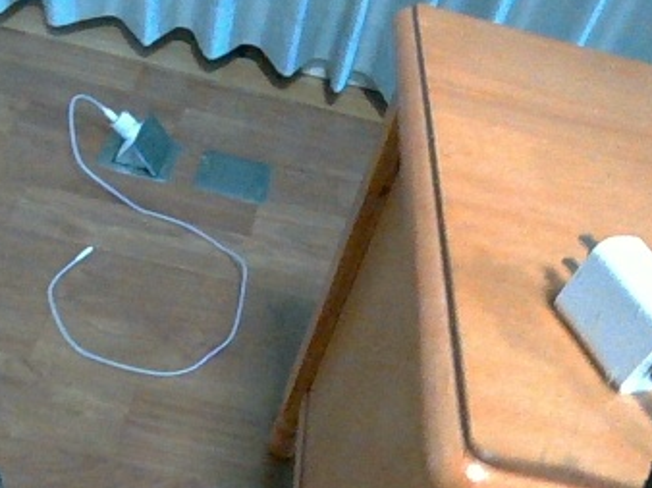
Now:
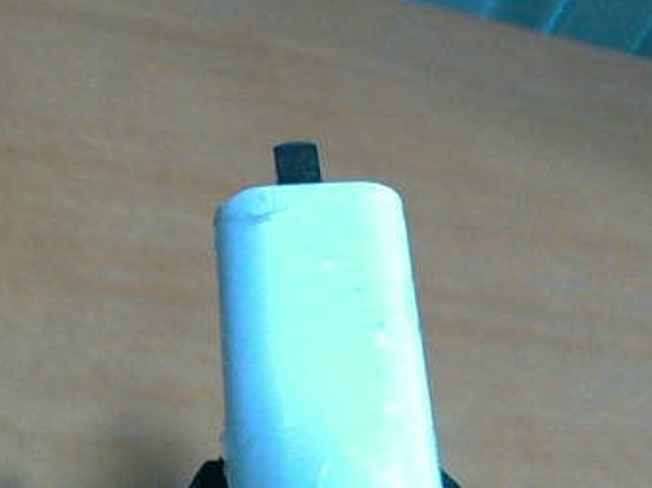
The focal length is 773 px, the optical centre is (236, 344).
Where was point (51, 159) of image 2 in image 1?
[517, 219]
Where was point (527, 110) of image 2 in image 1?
out of view
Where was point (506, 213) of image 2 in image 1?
out of view
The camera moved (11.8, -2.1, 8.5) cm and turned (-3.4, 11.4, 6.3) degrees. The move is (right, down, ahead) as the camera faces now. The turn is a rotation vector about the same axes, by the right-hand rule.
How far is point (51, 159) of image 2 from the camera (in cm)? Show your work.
In image 1: (517, 219)
Lens distortion: small
Without the rotation = (517, 219) rotated by (3.4, -11.4, -6.3) degrees = (338, 158)
Shift in x = 338 − 51 = 287 px
Pixels from centre = 338 − 236 = 102 px
Depth = (focal length × move right − pixels from centre × move ahead) / shift = (773 × 11.8 − 102 × 8.5) / 287 = (9121.4 − 867) / 287 = 8254.4 / 287 = 28.8 cm
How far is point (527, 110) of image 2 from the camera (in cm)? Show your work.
In image 1: out of view, so can't triangulate
Estimated depth ≈ 43.5 cm
